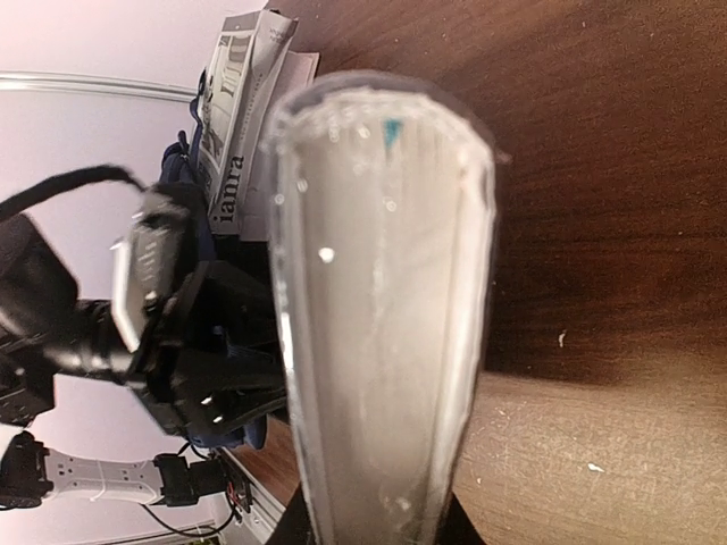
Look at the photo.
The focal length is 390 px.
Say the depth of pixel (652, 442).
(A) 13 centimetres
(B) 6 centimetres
A
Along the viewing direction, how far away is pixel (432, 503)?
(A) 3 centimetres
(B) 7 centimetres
B
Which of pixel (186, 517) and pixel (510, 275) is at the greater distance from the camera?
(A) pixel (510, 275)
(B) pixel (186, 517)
B
